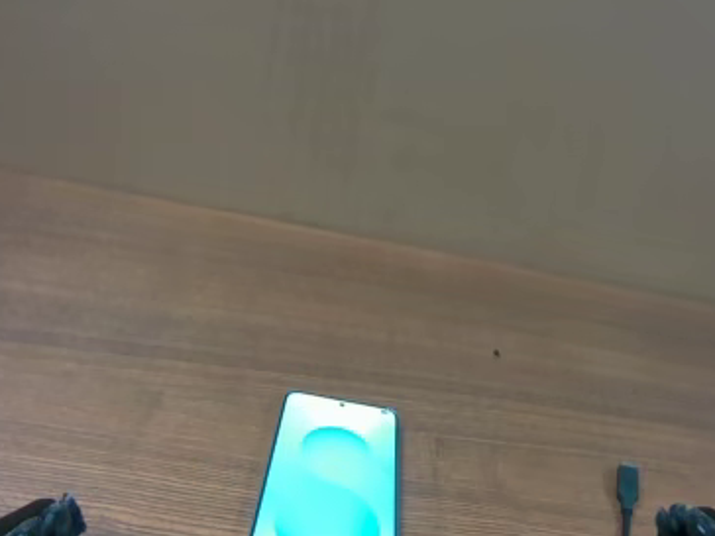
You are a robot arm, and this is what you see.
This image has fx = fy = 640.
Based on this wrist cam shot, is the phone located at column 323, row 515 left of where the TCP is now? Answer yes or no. Yes
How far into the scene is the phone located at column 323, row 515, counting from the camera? 30.8 centimetres
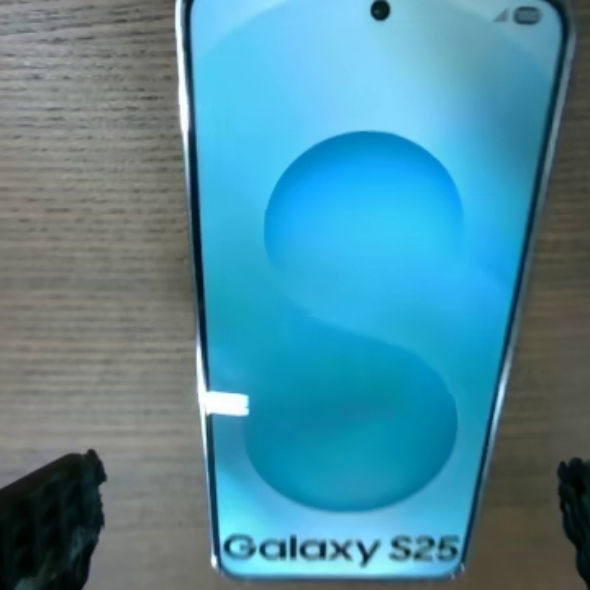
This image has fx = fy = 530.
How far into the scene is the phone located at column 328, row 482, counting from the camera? 13.3 centimetres
